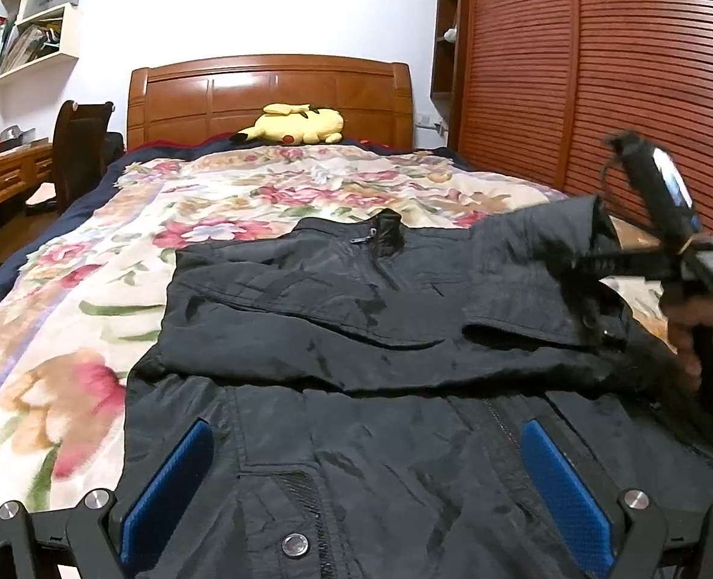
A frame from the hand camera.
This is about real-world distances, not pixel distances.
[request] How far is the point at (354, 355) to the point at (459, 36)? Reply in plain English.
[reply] Somewhere around 171.2 cm.
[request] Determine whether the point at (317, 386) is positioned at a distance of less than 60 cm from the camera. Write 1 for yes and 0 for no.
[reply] 1
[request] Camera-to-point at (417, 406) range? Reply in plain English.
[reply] It's roughly 25.1 cm from the lens.
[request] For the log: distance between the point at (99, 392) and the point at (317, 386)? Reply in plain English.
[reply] Just about 19.3 cm.
